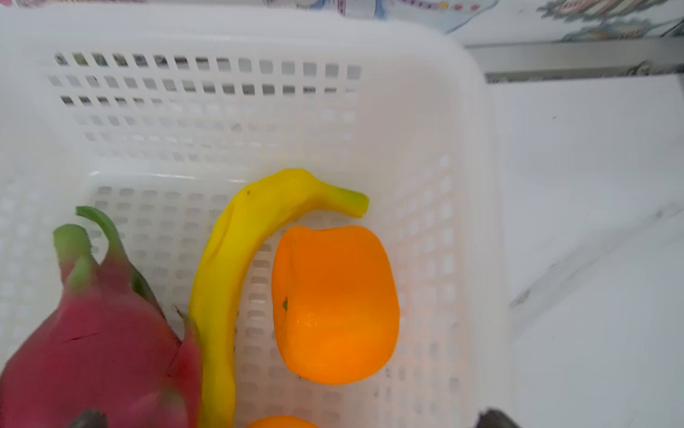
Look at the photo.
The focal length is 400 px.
Question: If I'm looking through this camera, how far away is point (555,67)?
Answer: around 32.9 cm

Question: From point (446,133), how far is point (602,350)?
Answer: around 16.7 cm

Question: How long would a straight line from point (555,67) to point (600,350) be?
Answer: around 19.3 cm

Question: Find the depth of point (451,328).
Answer: around 16.1 cm

Question: how far between point (29,275) and point (227,64)
Answer: around 16.9 cm

Question: Would point (602,350) be farther from the viewpoint than point (29,275)? Yes or no?
Answer: yes

Question: Which one is more in the foreground, point (600,350) or point (227,64)?
Answer: point (227,64)

Question: point (446,133) further than 40 cm from cam
Yes or no?
Answer: no

